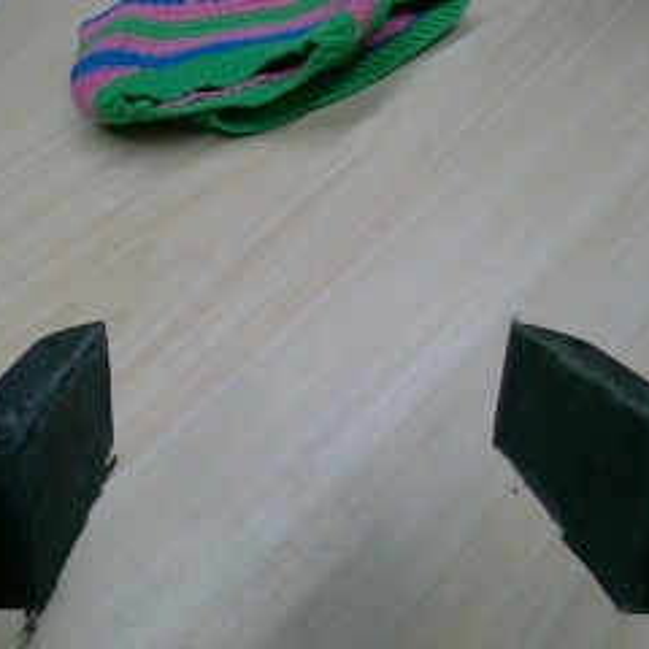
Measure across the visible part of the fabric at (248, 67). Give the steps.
Physical size ≈ 15.6 cm
Edges: (74, 67), (396, 67)
Size in pixels = 396 − 74 = 322 px
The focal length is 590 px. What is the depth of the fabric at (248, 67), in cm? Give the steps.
Distance from the camera = focal length × physical size ÷ size in pixels = 590 × 15.6 ÷ 322 = 28.6 cm
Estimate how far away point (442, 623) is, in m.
0.132
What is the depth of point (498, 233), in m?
0.197
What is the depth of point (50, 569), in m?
0.075
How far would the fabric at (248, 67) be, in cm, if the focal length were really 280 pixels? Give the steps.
Distance from the camera = focal length × physical size ÷ size in pixels = 280 × 15.6 ÷ 322 = 13.6 cm
